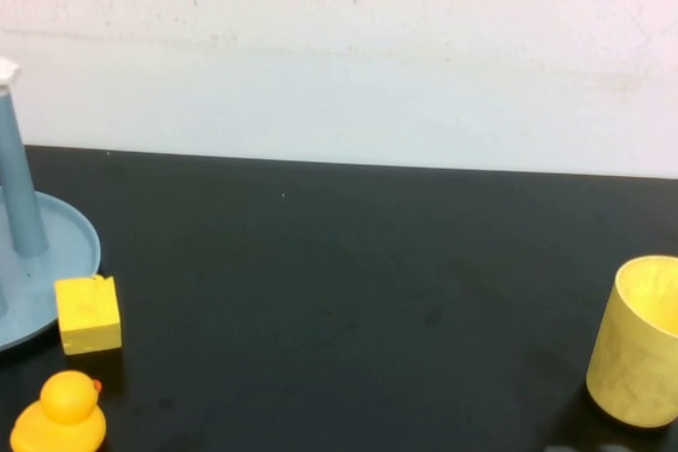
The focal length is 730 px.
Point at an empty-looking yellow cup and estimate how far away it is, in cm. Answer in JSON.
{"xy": [643, 341], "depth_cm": 34.4}
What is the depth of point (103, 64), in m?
0.479
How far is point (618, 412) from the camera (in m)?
0.372
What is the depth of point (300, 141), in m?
0.521
